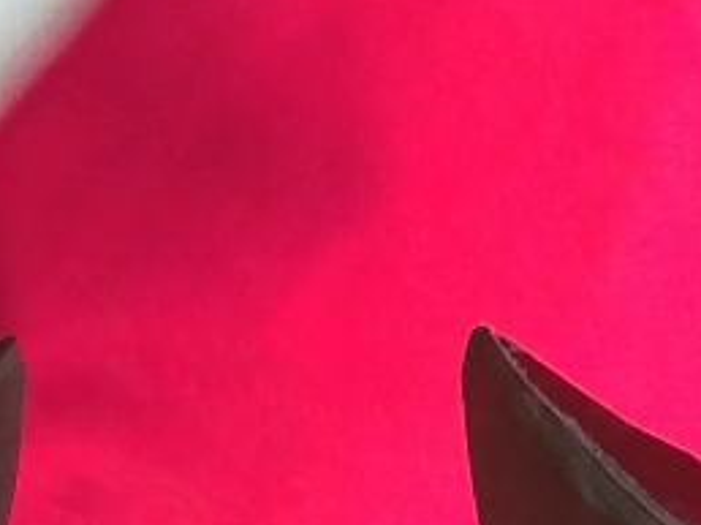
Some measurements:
Work out how far point (183, 322) is from the camera's viewpoint. I need it in m. -> ~0.166 m
What's the z-distance of point (283, 461) from the camera? I need it in m. -> ~0.184 m
Depth to point (563, 292), please. I need it in m. -> ~0.198 m
Depth estimate for point (520, 156), please. I need it in m. -> ~0.184 m
